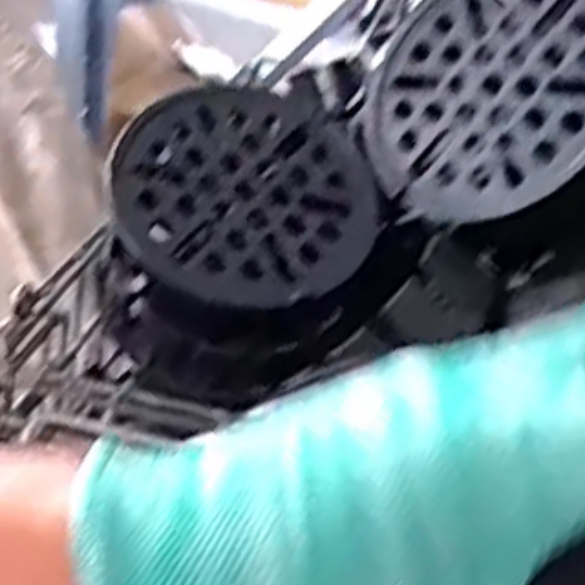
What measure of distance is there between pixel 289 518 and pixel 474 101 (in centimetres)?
36.2

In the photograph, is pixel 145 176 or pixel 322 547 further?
pixel 145 176

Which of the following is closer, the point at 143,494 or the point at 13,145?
the point at 143,494

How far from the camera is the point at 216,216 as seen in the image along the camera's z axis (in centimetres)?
52.9

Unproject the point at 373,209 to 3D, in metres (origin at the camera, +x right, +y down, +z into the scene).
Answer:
(0.040, -0.041, 0.550)

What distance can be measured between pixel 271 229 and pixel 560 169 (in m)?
0.136

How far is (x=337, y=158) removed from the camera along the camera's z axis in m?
0.565

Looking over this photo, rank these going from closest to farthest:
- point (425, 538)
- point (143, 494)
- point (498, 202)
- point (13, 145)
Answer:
point (425, 538) < point (143, 494) < point (498, 202) < point (13, 145)

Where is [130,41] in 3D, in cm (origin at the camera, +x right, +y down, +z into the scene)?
(-23.1, -35.7, 154.4)

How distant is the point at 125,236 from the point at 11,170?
0.499m

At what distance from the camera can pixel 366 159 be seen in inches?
22.17

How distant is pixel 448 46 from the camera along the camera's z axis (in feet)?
1.816

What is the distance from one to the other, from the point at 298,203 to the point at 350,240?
3.2 cm

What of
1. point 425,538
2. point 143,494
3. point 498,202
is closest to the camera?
point 425,538

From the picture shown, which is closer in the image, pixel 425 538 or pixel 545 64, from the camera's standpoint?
pixel 425 538

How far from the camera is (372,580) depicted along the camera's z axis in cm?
20.9

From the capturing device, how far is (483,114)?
0.529m

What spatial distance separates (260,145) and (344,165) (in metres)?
0.044

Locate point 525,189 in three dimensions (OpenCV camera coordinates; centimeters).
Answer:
(10.6, -4.7, 50.7)

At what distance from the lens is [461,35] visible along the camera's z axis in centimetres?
55.1

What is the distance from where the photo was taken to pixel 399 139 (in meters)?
0.557

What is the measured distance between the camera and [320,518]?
210 mm

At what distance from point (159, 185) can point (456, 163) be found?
0.144 metres
